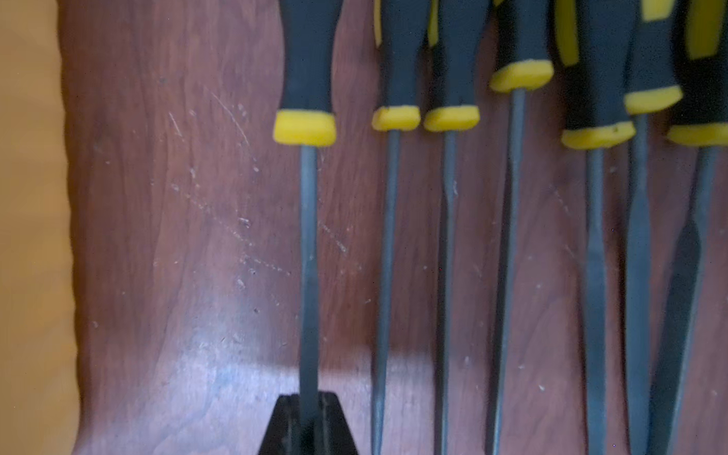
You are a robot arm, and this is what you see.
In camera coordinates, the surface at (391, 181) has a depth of 4.5 inches.
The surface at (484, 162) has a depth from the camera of 4.7 inches.
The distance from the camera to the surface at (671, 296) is 5.1 inches.
